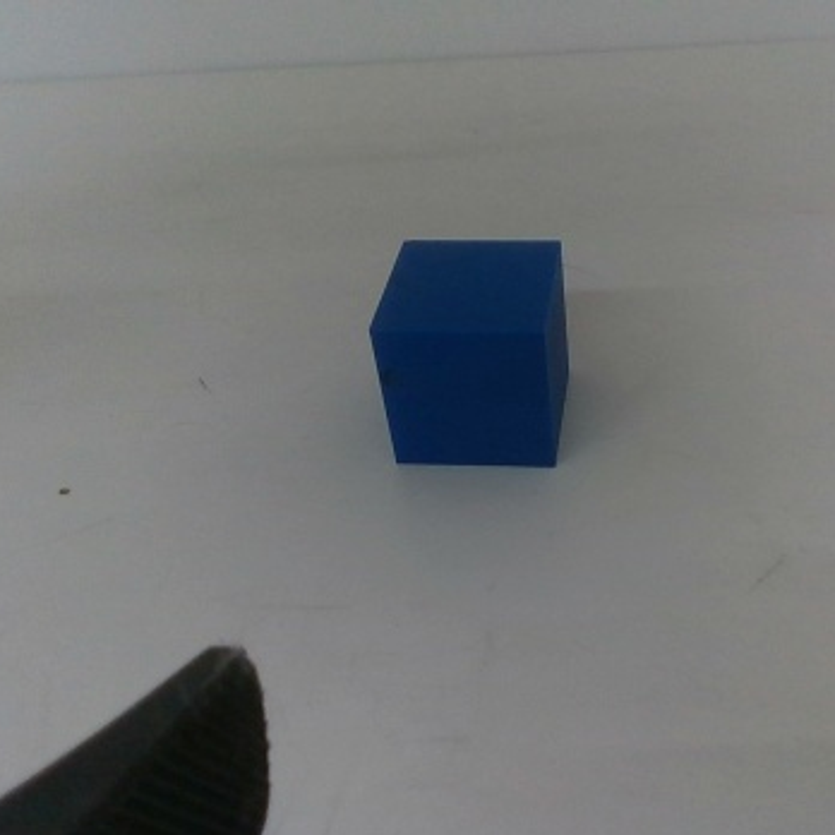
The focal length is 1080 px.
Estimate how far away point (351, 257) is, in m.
0.445
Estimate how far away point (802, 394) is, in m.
0.354
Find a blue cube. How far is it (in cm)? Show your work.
Position in the image: (471, 346)
Opposite edges: (469, 241), (469, 464)
Apparent size = 464 - 241 = 223 px
Real size: about 7.0 cm
Distance = focal length * real size / apparent size = 1080 * 7.0 / 223 = 33.9 cm
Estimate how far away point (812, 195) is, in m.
0.460
